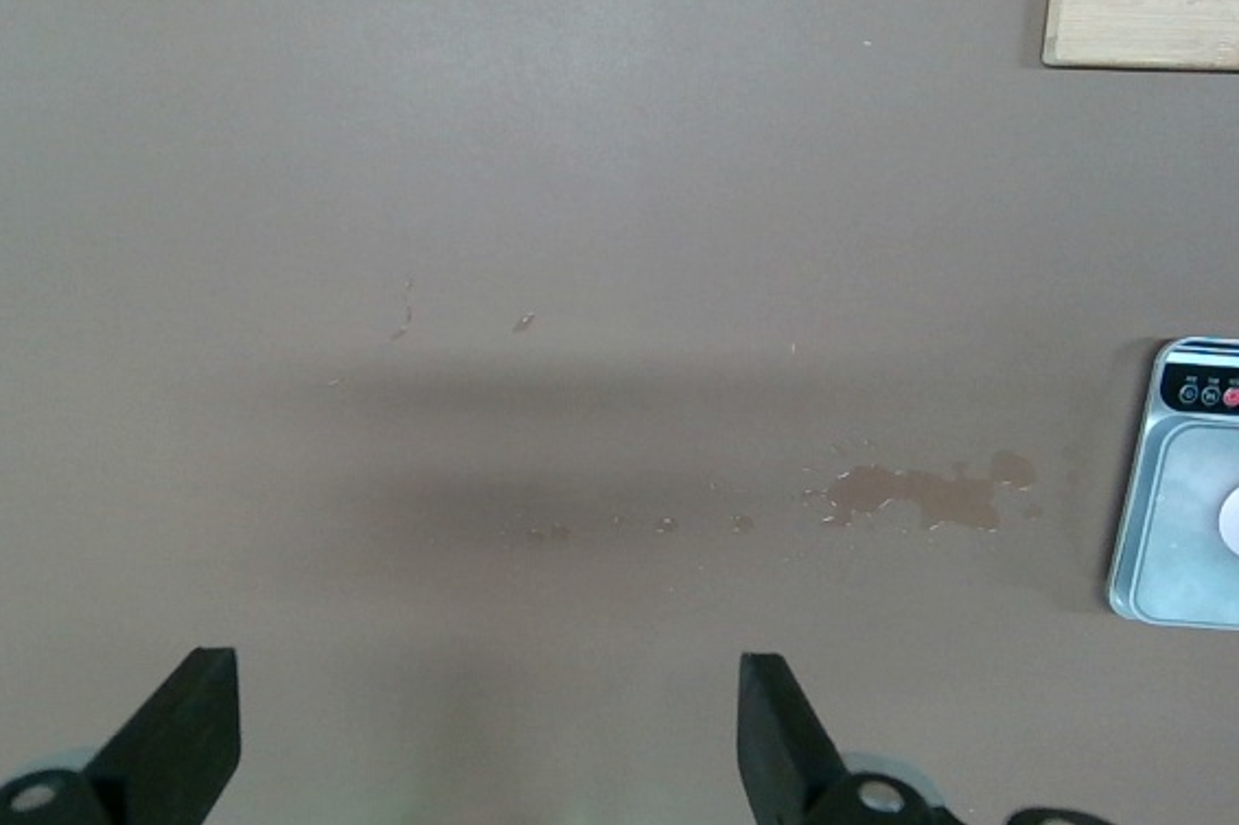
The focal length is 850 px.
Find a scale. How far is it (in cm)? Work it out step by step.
Pixel: (1174, 576)
Endpoints: (1174, 342), (1174, 624)
Size in the image = 624 - 342 = 282 px
Physical size ≈ 19.7 cm
Distance from the camera = focal length × physical size / size in the image = 850 × 19.7 / 282 = 59.4 cm
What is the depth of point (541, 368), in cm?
58.9
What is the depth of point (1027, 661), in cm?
62.5
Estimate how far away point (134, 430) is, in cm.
60.5
